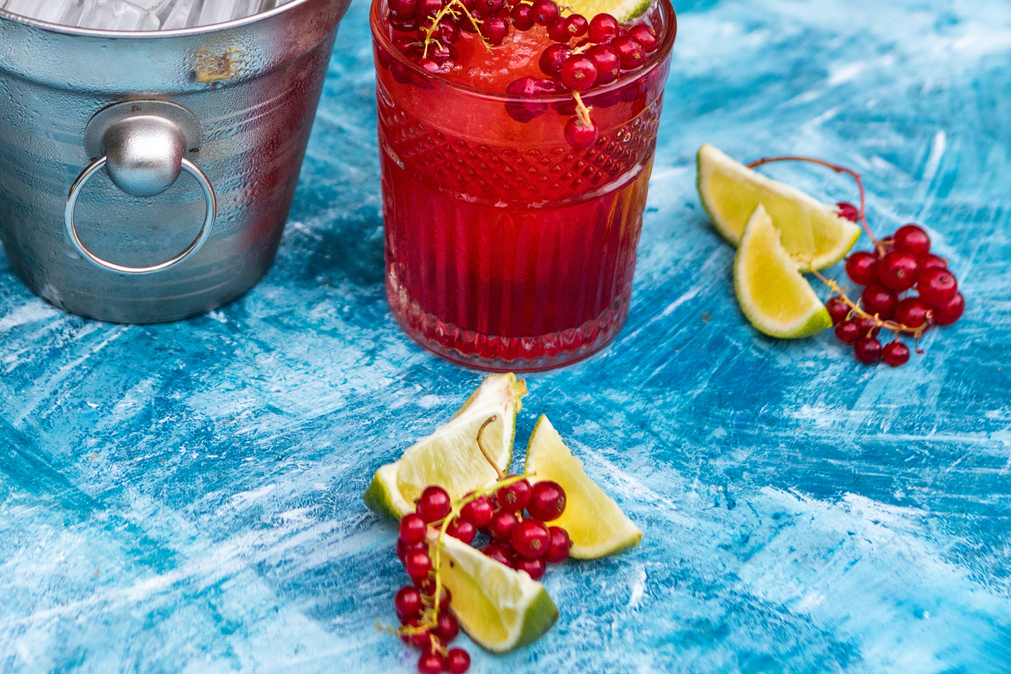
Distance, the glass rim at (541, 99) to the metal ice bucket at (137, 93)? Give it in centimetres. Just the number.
10.9

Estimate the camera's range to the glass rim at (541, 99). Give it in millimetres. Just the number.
526

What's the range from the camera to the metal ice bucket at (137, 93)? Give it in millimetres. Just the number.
531

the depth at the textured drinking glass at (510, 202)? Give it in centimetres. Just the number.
55.1

